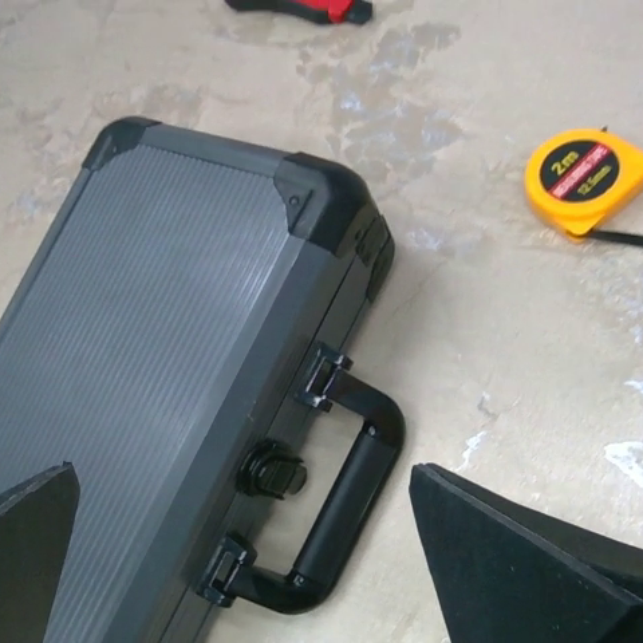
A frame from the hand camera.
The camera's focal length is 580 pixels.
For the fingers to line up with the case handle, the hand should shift 0.025 metres right.
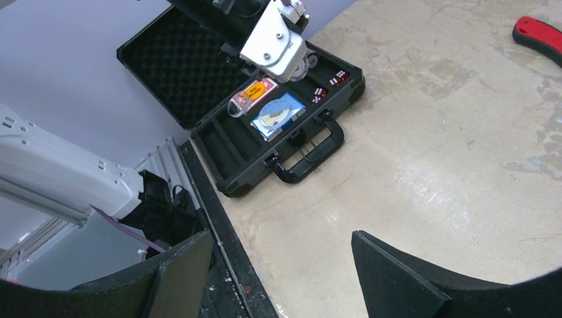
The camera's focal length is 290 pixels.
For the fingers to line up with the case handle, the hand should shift 0.016 metres right.
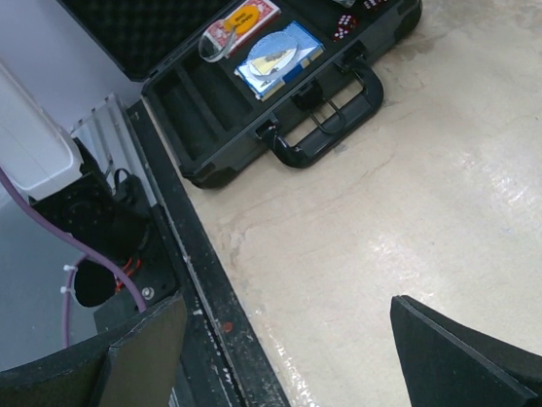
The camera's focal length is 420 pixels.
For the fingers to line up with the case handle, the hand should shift 0.012 metres right.
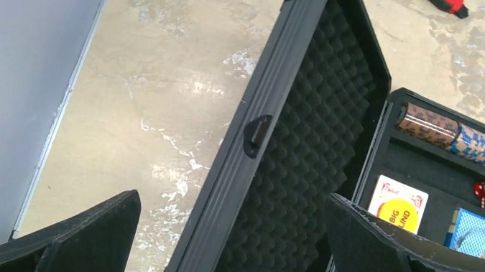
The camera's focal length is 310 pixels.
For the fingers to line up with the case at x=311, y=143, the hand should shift 0.070 metres right.
